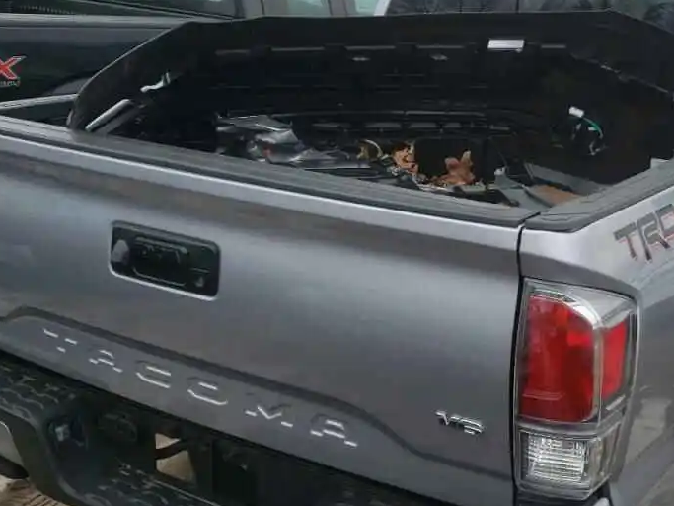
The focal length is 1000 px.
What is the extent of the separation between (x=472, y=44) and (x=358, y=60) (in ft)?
1.18

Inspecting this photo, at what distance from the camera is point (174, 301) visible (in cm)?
233

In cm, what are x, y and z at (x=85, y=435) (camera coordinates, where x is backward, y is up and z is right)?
(-262, -46, -63)

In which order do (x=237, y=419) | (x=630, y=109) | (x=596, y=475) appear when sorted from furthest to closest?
1. (x=630, y=109)
2. (x=237, y=419)
3. (x=596, y=475)

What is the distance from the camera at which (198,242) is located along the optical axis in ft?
7.46

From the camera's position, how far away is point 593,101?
9.81ft

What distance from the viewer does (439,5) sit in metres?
4.25

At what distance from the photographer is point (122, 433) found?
2.59 meters

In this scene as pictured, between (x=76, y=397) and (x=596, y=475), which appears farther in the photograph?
(x=76, y=397)

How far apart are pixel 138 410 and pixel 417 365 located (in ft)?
2.91

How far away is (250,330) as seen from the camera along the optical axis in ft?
7.22

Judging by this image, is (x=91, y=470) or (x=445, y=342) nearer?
(x=445, y=342)

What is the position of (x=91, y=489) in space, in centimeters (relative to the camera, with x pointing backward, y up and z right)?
(-254, -57, -59)

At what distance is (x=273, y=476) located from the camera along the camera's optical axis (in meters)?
2.32

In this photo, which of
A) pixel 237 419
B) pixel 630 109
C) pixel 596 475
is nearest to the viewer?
pixel 596 475

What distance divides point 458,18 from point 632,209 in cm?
88

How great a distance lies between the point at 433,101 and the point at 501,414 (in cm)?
154

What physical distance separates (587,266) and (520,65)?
1.22 metres

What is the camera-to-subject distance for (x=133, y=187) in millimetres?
2382

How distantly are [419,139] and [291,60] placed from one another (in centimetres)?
56

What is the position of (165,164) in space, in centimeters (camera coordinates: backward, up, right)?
(-234, 20, -39)

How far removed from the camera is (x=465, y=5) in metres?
4.17

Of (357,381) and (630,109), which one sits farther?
(630,109)
